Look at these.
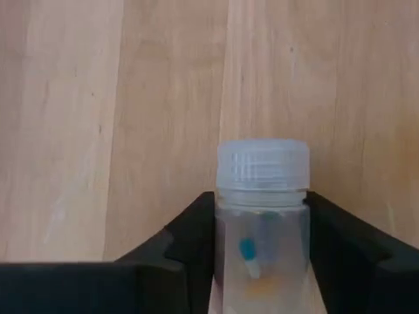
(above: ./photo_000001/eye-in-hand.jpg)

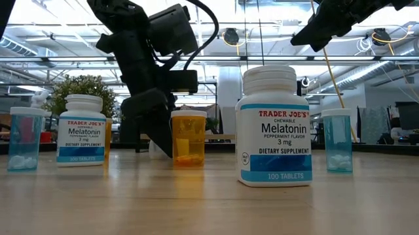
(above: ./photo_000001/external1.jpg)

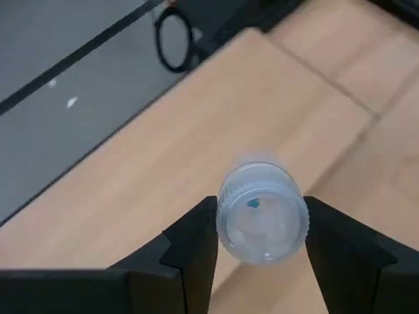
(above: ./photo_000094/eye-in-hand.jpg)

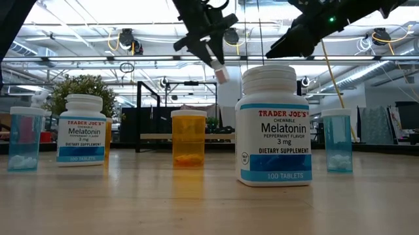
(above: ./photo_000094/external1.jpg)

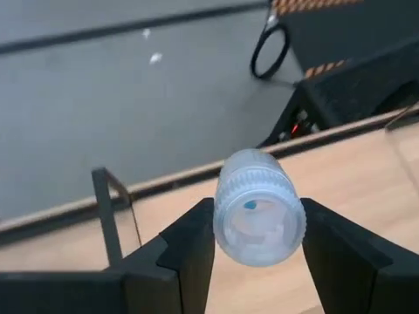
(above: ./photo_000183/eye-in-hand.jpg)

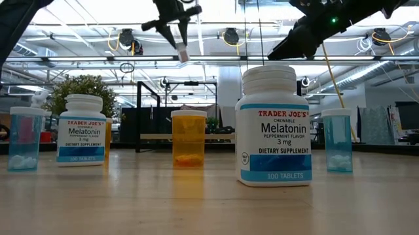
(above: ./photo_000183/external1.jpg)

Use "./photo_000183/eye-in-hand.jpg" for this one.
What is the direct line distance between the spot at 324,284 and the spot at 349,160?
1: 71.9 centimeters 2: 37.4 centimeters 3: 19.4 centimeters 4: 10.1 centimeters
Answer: 2
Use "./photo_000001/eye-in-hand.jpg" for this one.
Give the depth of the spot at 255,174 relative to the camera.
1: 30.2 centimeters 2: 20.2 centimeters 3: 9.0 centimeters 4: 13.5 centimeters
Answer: 3
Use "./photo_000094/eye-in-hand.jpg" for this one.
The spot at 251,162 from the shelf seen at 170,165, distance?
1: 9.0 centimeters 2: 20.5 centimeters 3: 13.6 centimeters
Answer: 2
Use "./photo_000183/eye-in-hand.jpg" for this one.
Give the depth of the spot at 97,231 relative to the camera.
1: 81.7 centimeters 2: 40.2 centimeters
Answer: 2
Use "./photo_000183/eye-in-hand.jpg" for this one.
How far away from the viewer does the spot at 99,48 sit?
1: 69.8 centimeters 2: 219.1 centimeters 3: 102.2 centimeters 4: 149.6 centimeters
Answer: 4
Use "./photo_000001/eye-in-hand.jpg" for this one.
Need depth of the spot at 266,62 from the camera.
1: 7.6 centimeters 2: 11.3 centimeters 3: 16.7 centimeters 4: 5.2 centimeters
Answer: 2
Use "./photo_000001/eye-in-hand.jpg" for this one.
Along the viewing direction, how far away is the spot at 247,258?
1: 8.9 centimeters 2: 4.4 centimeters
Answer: 1
